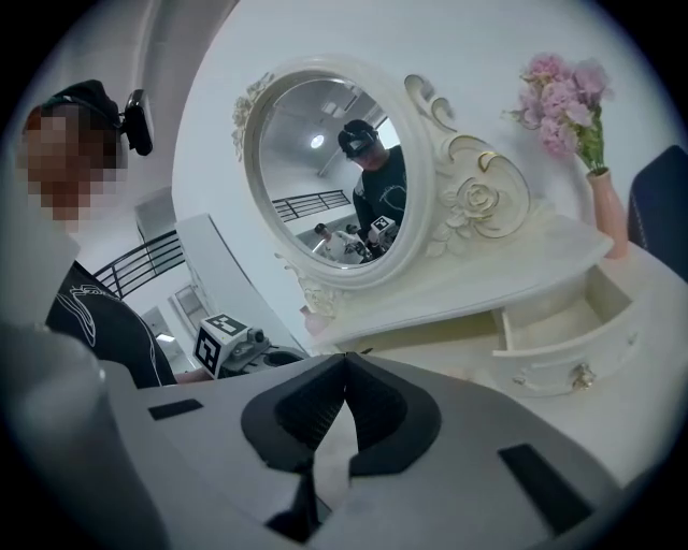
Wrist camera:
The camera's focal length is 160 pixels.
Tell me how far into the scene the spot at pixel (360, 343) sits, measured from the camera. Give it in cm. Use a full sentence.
From the viewpoint of this photo, the spot at pixel (360, 343) is 50 centimeters away.
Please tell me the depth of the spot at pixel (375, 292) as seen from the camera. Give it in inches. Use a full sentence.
The depth of the spot at pixel (375, 292) is 16 inches.
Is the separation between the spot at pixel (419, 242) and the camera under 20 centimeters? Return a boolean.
False
